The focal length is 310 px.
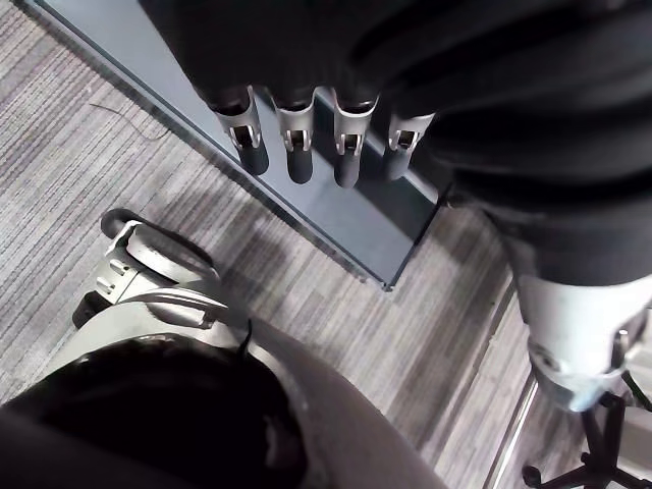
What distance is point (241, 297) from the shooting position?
61.1 centimetres

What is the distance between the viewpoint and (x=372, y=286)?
73.1 centimetres

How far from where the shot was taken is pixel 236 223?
601 millimetres

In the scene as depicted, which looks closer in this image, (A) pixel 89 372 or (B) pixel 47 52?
(A) pixel 89 372

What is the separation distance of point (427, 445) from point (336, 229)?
659 mm

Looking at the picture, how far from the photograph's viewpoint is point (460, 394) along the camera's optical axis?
2.816 ft

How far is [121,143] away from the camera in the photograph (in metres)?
0.52

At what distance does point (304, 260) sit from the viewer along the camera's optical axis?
65.9 cm

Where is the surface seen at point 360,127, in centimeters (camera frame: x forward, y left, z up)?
(13.7, -1.1, 5.6)

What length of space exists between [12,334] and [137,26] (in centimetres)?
49.1

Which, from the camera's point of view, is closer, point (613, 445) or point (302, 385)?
point (302, 385)

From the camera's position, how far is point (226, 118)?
121 millimetres

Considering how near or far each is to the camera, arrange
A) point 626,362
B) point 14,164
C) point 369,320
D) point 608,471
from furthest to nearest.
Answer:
point 608,471 → point 369,320 → point 14,164 → point 626,362

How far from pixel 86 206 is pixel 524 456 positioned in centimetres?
132.1

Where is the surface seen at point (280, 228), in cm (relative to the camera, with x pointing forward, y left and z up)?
(63.6, 11.3, 5.2)

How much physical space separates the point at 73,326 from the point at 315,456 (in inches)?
22.65

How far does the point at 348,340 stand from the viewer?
0.71m

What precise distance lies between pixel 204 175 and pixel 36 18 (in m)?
0.33

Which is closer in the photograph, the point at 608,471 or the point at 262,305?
the point at 262,305

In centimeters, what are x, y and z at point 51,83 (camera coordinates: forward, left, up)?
(47.3, 44.1, 26.5)

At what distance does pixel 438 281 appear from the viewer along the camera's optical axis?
31.93 inches

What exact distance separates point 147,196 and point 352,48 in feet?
1.91

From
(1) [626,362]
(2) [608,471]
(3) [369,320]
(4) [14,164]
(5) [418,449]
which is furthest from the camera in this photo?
(2) [608,471]
